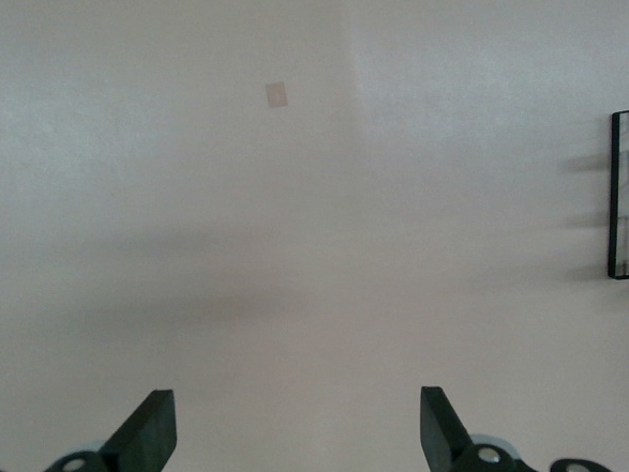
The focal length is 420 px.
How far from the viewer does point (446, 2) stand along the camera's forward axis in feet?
1.649

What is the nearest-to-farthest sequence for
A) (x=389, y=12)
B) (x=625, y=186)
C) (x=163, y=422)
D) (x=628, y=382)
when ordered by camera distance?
(x=163, y=422) < (x=389, y=12) < (x=625, y=186) < (x=628, y=382)

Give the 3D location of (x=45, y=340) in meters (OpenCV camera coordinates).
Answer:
(-0.378, 0.148, 0.588)

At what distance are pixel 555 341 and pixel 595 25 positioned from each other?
16.63 inches

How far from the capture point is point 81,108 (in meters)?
0.530

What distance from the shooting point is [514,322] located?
57.7cm

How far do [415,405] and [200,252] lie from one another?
14.91 inches

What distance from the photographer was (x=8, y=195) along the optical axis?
551 millimetres

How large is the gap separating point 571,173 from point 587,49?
0.508 ft

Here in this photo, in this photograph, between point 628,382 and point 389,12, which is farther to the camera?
point 628,382

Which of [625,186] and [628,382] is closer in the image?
[625,186]

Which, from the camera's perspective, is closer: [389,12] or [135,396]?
[389,12]

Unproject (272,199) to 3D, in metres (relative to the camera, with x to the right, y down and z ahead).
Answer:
(-0.055, -0.048, 0.549)

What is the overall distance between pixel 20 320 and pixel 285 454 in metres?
0.423

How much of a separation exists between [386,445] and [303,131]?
0.473 metres

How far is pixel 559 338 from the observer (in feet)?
1.907

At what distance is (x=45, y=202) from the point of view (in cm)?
55.2

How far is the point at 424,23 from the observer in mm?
507

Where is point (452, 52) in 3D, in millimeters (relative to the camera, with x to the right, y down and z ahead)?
(173, -229, 513)

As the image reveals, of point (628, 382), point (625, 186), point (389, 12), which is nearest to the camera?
point (389, 12)

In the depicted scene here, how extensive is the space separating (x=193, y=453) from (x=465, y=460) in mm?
623

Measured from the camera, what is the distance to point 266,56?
0.516 m

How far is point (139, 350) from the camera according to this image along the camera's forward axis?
1.936ft
